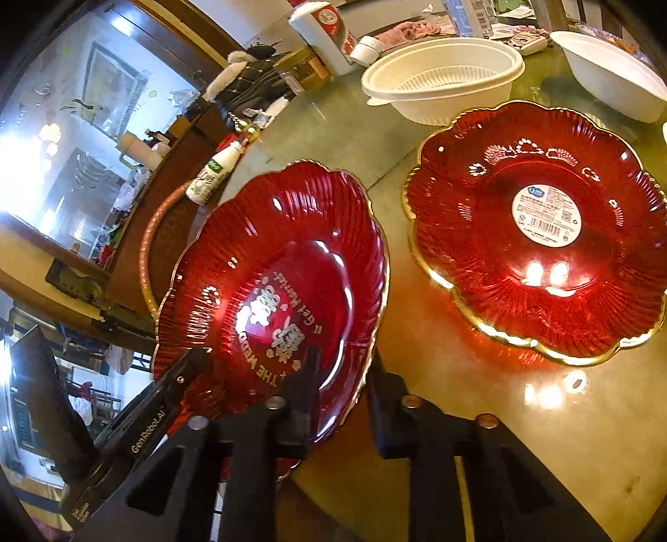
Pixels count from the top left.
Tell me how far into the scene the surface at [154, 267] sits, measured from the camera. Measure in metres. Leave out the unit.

0.874

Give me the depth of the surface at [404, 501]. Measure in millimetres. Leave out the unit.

115

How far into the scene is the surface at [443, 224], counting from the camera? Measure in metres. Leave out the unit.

0.119

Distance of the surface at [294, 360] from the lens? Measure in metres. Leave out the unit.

0.153

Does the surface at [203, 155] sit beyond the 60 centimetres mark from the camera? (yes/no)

yes

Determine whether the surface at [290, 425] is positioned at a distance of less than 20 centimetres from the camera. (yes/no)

yes

